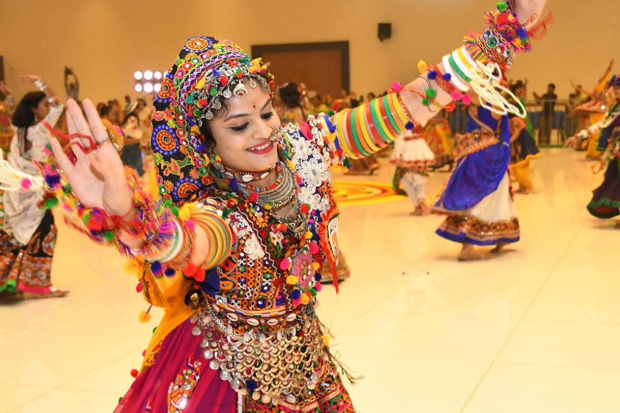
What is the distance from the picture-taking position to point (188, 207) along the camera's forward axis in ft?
5.32

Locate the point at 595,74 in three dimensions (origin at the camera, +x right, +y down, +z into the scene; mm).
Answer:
(5788, -2683, 17175)

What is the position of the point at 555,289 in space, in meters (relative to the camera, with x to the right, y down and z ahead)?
(1.54, 0.52, 5.32)

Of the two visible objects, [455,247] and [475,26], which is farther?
[475,26]

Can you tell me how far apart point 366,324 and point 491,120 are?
88.8 inches

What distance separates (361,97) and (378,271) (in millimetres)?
13285

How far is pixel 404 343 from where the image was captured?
4288 mm

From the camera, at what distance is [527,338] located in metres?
4.30

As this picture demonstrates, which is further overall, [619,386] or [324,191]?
[619,386]

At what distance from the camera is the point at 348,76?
748 inches

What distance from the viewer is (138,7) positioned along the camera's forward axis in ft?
65.6

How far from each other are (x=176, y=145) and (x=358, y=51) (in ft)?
57.2

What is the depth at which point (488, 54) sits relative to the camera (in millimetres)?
1903

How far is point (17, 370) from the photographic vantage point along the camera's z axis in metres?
4.05

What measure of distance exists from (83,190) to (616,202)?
271 inches

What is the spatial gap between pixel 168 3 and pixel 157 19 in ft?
1.47

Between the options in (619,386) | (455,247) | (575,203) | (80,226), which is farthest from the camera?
(575,203)

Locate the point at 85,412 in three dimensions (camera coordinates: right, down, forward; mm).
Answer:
(-925, 845, 3478)

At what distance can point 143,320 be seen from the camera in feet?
6.06

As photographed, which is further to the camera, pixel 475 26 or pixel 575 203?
pixel 475 26

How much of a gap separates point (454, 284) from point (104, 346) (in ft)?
7.75

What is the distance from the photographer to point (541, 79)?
1770 centimetres

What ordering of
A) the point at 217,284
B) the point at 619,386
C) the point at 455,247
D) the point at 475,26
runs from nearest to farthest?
the point at 217,284
the point at 619,386
the point at 455,247
the point at 475,26
